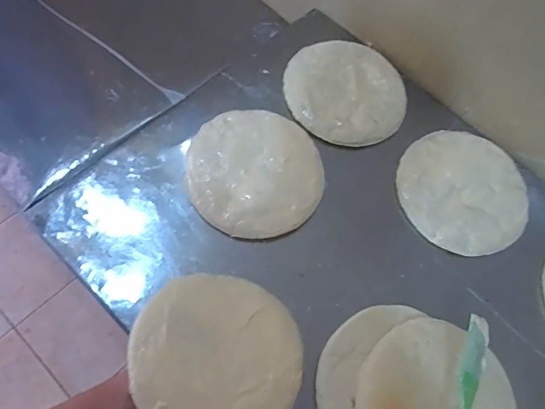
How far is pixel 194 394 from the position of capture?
445 mm

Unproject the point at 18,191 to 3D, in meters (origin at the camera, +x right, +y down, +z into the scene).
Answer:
(-0.390, -0.021, 0.657)

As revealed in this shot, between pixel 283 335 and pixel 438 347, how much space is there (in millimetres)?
193

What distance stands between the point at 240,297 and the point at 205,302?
0.047 metres

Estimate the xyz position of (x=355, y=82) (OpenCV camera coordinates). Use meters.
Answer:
(0.139, -0.203, 0.713)

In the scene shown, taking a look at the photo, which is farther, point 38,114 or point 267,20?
point 267,20

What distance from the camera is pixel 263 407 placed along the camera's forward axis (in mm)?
473

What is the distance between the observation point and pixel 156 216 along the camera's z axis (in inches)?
23.41

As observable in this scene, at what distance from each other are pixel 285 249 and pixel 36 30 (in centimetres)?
63.3

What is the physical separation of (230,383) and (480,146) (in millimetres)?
530

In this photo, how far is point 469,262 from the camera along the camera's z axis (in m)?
0.634

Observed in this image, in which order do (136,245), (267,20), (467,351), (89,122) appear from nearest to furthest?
(467,351), (136,245), (89,122), (267,20)

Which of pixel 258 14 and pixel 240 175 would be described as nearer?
pixel 240 175

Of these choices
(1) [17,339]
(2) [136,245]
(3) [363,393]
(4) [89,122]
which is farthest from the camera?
(1) [17,339]

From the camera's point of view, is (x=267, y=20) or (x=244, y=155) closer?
(x=244, y=155)

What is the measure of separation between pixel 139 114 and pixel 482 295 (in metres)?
0.627

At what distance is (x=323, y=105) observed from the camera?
69.1 centimetres

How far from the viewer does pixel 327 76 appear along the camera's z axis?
712mm

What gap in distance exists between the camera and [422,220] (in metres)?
0.631

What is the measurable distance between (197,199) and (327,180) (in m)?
0.197

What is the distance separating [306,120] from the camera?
677 mm

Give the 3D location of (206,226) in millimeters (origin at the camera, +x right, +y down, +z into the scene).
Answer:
(-92, 30, 591)

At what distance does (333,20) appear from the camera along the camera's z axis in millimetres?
791
